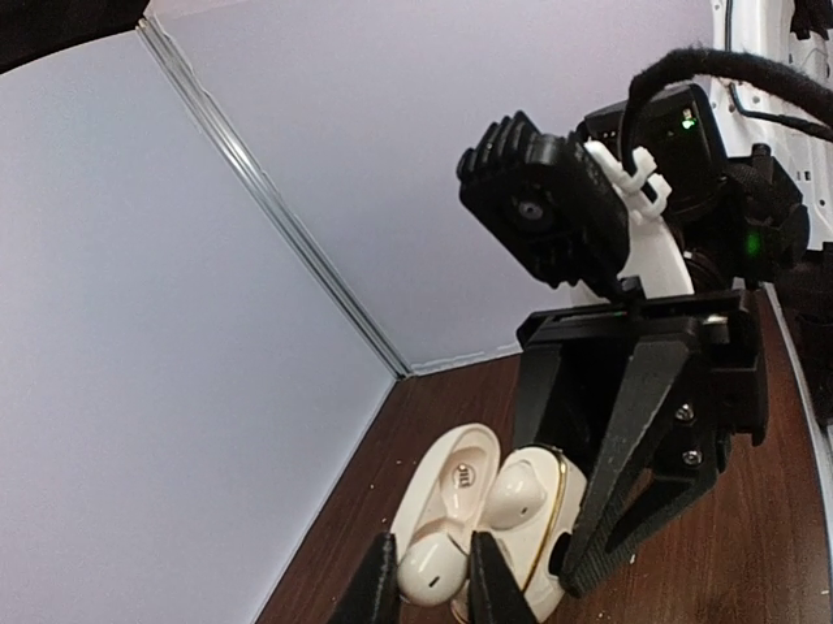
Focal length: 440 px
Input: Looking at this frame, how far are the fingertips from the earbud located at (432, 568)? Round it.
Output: 1 centimeter
